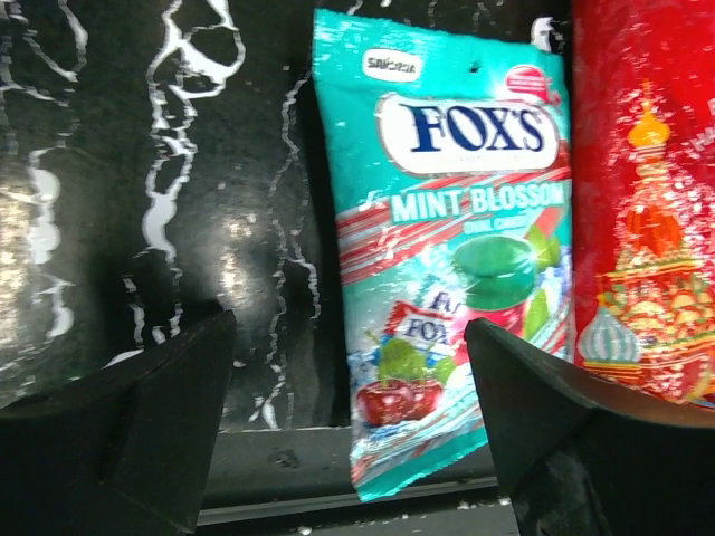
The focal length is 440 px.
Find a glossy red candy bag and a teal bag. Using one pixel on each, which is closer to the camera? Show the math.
Glossy red candy bag: at (644, 53), depth ≈ 18.6 cm
Teal bag: at (448, 125), depth ≈ 16.6 cm
Depths: 16.6 < 18.6
Closer: teal bag
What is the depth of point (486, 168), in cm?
17.3
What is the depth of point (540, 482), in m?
0.095
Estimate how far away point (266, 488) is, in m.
0.187
